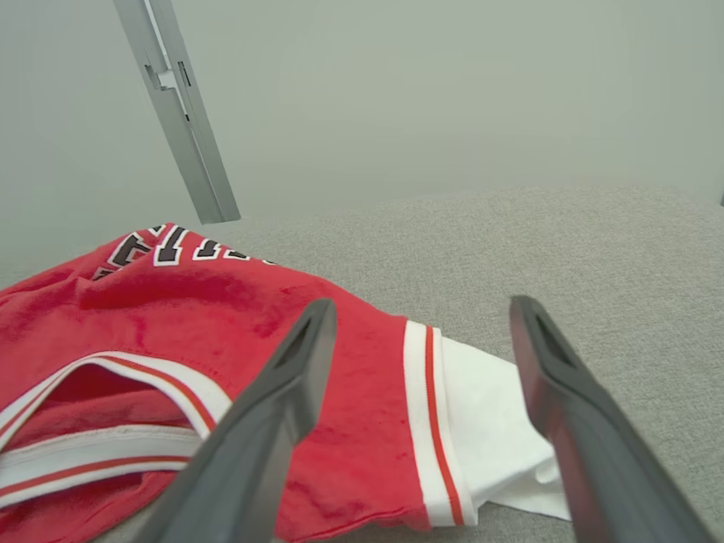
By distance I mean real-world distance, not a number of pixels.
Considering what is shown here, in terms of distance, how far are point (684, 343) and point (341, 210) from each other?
0.326m

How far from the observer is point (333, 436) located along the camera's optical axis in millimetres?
190

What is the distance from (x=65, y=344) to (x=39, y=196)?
2.314ft

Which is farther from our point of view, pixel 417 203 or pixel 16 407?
pixel 417 203

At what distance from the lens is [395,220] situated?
16.55 inches

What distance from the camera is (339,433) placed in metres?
0.190

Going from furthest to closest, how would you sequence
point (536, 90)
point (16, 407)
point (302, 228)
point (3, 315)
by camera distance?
point (536, 90) > point (302, 228) > point (3, 315) > point (16, 407)

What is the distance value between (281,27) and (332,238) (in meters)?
0.419

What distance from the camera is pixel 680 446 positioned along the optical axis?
0.610ft

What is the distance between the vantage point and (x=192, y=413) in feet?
0.638

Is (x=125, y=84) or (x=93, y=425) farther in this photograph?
(x=125, y=84)

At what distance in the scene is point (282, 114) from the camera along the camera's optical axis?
71.3 centimetres

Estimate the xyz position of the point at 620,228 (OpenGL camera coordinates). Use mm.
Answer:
(223, 37, -355)

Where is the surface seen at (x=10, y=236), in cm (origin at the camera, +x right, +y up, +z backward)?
(-63.4, 6.3, -82.6)

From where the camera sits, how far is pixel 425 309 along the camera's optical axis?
0.956 ft

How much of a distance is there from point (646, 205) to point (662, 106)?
0.453 meters

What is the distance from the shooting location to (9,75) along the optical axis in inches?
26.76

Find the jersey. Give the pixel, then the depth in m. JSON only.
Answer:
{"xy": [195, 313], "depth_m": 0.241}
